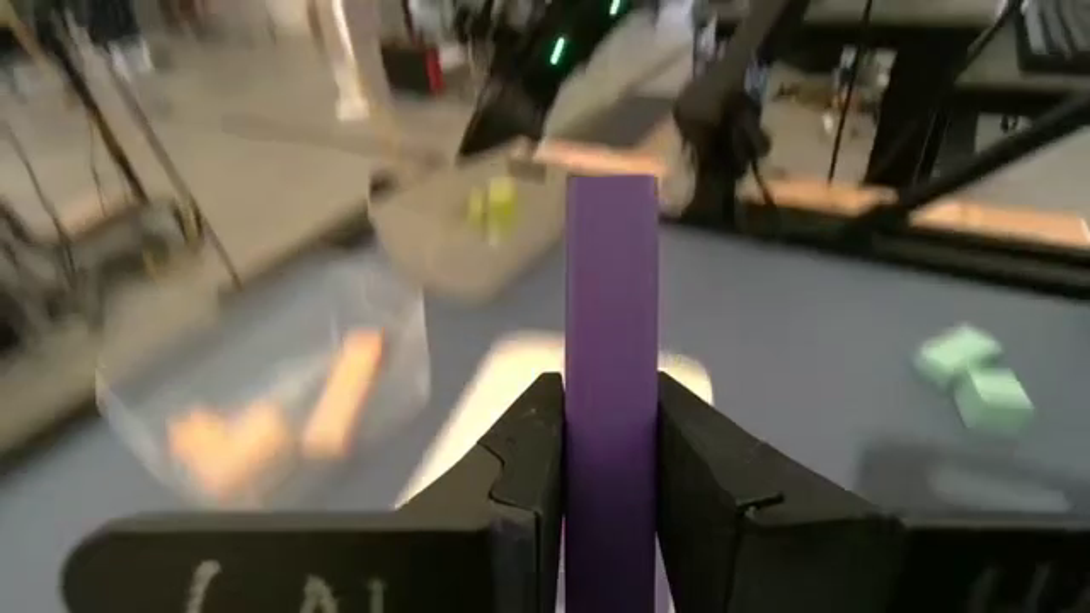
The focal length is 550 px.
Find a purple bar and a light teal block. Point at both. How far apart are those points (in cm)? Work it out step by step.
Purple bar: pixel (610, 375), depth ≈ 8.7 cm
Light teal block: pixel (963, 348), depth ≈ 43.4 cm
Offset across the image ≈ 31.9 cm
Depth offset = 43.4 - 8.7 = 34.7 cm
Straight-line distance = sqrt(offset across the image^2 + depth offset^2) = sqrt(31.9^2 + 34.7^2) = 47.1 cm
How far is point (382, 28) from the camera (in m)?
4.24
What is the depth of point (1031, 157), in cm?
44.6
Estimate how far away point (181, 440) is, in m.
0.40
